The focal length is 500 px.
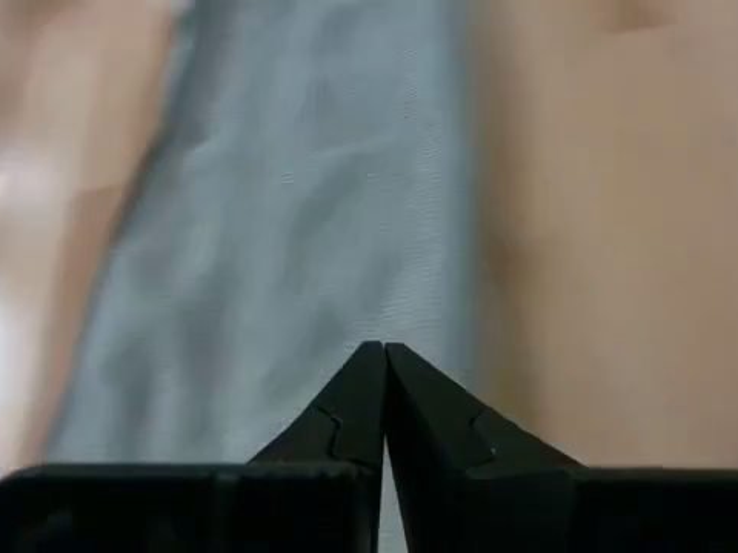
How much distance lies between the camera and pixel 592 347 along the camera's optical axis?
0.530 ft

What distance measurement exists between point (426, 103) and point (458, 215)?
5.7 cm

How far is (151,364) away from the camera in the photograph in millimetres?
186

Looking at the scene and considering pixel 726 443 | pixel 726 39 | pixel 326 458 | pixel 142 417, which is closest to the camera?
pixel 326 458

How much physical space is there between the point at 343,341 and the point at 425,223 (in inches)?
2.15

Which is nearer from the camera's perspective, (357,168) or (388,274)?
(388,274)

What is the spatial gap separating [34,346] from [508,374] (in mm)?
188

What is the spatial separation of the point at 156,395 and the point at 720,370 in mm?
187

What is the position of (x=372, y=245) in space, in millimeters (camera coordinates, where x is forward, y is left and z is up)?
(191, -1, 12)

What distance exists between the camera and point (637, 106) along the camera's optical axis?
0.639ft

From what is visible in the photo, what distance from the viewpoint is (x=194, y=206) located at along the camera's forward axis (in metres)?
0.214

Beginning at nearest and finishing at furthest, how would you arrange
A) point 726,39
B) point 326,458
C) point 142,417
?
point 326,458, point 142,417, point 726,39

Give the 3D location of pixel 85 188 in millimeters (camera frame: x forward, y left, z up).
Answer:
(231, 135, 42)

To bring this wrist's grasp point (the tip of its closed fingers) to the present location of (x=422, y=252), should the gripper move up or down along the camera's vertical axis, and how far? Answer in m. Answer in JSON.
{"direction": "up", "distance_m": 0.029}

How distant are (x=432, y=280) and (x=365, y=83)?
102mm

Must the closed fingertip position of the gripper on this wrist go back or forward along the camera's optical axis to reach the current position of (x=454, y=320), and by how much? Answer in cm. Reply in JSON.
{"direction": "forward", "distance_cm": 6.3}

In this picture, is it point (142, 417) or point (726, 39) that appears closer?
point (142, 417)

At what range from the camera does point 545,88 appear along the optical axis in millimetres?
206

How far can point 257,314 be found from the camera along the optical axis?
0.187m

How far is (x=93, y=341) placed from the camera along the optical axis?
0.640ft

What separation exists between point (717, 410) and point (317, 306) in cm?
12.9

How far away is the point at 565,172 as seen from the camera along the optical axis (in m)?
0.189

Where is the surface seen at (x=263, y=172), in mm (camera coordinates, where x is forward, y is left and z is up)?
(215, 46, 45)

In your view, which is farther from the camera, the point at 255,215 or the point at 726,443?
the point at 255,215

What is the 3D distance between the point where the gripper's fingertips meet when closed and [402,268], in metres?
0.079

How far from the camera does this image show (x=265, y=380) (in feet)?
0.578

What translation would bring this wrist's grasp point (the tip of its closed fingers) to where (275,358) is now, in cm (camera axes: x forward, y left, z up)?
(6.9, 3.9, -1.0)
